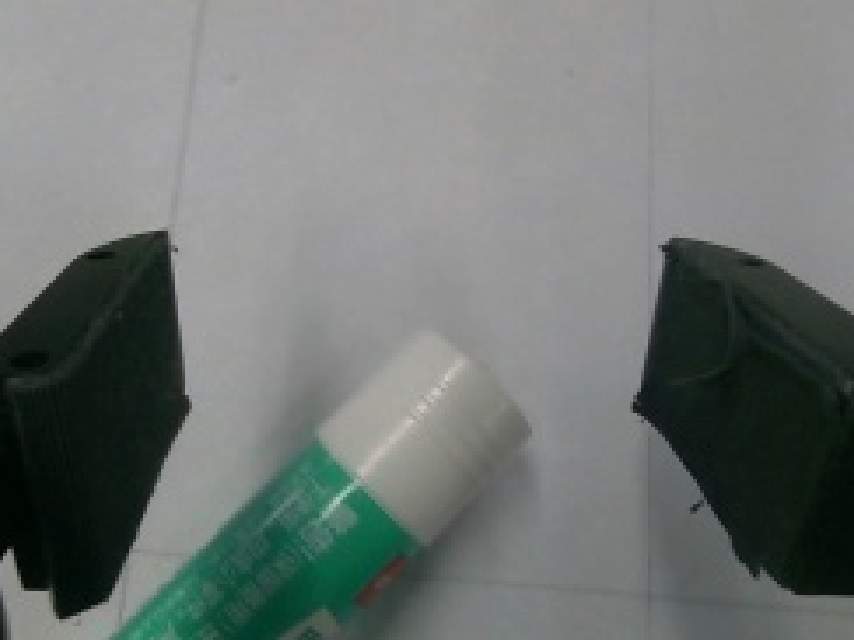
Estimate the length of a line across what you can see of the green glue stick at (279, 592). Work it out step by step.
True size ≈ 2.3 cm
Endpoints: (220, 533), (326, 639)
Size in pixels = √((326 - 220)² + (639 - 533)²) = 150 px
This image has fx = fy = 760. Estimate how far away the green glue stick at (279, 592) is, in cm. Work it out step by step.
Distance from the camera = focal length · true size / size in pixels = 760 · 2.3 / 150 = 11.7 cm
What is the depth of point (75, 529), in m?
0.081
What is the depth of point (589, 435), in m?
0.139
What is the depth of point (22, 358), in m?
0.078
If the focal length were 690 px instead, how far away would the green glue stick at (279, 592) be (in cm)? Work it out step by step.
Distance from the camera = focal length · true size / size in pixels = 690 · 2.3 / 150 = 10.6 cm
